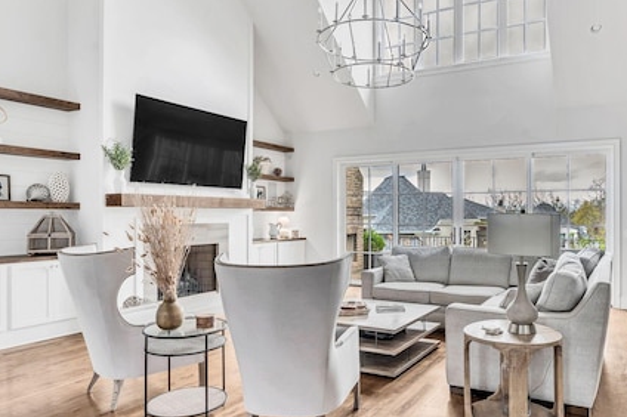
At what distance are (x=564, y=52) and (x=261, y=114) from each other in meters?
4.77

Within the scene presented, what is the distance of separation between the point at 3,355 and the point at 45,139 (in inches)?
87.2

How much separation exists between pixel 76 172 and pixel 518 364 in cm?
497

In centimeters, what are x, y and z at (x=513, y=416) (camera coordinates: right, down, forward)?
(108, 112, 262)

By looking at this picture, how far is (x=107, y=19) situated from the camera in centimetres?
563

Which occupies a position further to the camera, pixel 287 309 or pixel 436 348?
pixel 436 348

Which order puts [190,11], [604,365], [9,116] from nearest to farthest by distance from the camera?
[604,365], [9,116], [190,11]

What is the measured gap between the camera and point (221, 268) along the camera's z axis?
258 centimetres

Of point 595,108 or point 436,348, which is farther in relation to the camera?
point 595,108

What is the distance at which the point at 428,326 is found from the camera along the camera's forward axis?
4521 mm

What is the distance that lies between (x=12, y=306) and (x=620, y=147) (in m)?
6.88

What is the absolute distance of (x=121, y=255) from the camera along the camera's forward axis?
3.33 m

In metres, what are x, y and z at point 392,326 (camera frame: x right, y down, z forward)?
(0.61, 0.90, 3.84)

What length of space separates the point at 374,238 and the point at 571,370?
5420 mm

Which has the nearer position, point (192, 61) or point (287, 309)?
point (287, 309)

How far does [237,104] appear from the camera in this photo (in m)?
7.22

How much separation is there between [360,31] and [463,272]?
3931 mm

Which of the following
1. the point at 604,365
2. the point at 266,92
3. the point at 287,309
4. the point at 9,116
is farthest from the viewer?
the point at 266,92

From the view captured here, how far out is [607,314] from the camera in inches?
114

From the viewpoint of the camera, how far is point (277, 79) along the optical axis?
26.5ft

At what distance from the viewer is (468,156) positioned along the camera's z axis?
7.24 meters

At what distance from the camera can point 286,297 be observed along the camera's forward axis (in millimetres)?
2476

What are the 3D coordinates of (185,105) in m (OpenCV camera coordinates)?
(-1.54, -1.26, 6.52)
